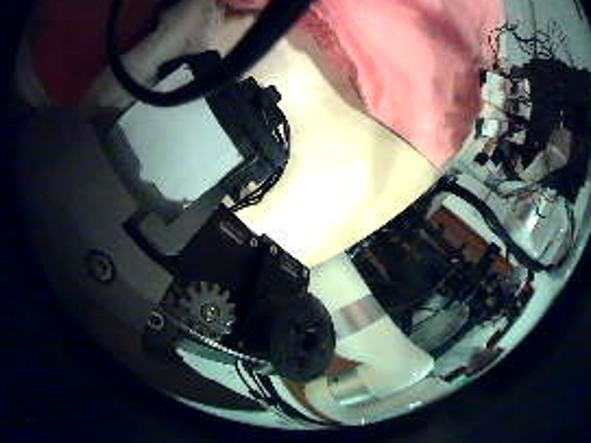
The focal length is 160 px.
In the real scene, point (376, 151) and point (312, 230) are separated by 100 millimeters, point to point.
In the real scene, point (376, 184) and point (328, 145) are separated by 89 millimeters, point to point.
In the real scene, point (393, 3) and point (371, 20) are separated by 28 millimeters, point to point.
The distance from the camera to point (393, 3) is 26 millimeters.
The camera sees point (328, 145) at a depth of 102 millimeters.
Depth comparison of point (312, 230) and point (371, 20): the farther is point (312, 230).
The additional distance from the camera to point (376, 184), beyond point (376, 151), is 38 millimeters.
